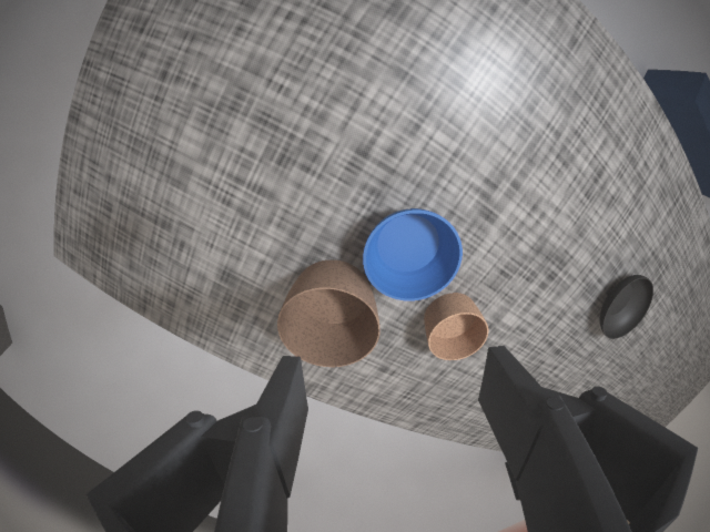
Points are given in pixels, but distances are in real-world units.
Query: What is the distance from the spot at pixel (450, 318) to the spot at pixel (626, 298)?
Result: 28.5 cm
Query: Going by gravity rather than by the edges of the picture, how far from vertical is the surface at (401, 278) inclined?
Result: 27 degrees
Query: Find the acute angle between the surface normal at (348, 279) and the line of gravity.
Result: 86 degrees
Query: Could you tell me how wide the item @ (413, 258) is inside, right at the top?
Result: 8.3 cm
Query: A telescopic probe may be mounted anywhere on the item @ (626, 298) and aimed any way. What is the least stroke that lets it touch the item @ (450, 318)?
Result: 18.4 cm
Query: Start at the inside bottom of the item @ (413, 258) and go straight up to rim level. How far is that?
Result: 3.1 cm
